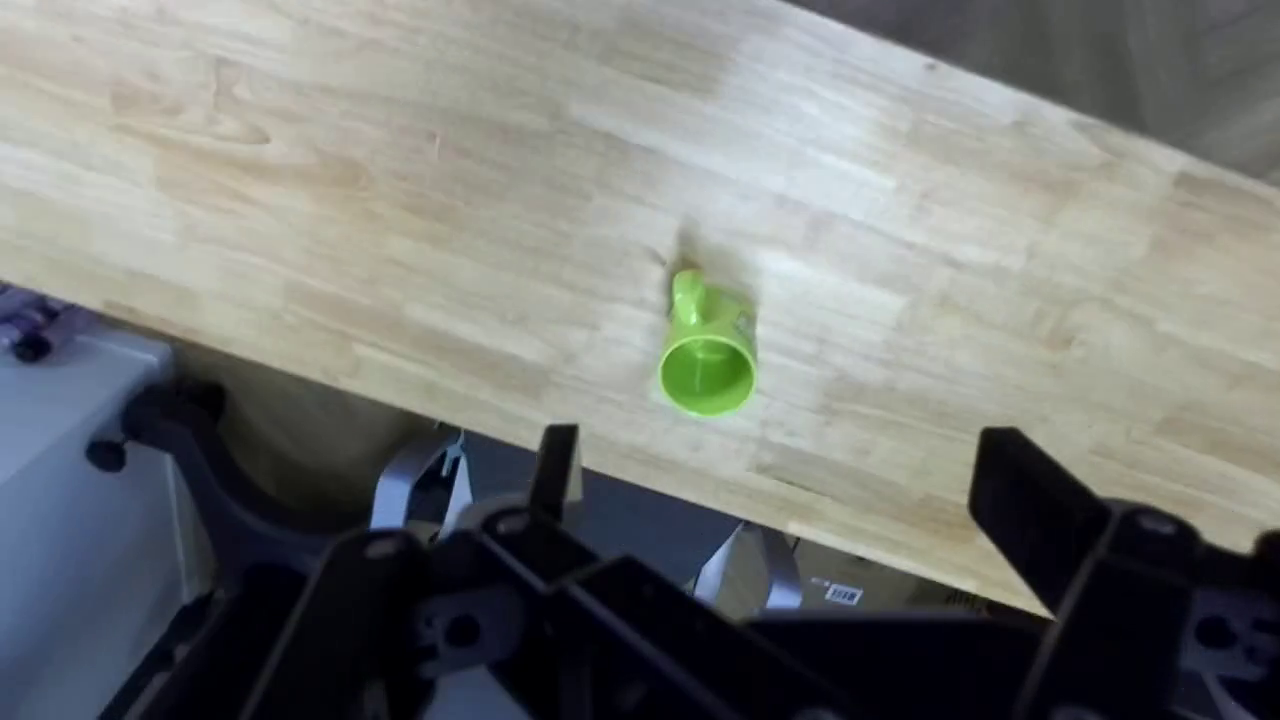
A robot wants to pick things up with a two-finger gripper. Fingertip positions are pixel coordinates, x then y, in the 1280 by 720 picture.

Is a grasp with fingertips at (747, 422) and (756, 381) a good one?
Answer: No

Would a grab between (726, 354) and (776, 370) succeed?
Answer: Yes

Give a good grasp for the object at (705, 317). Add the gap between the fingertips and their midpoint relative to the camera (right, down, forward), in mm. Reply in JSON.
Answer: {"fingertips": [[660, 338], [762, 355]], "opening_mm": 90, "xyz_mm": [58, -15, 638]}

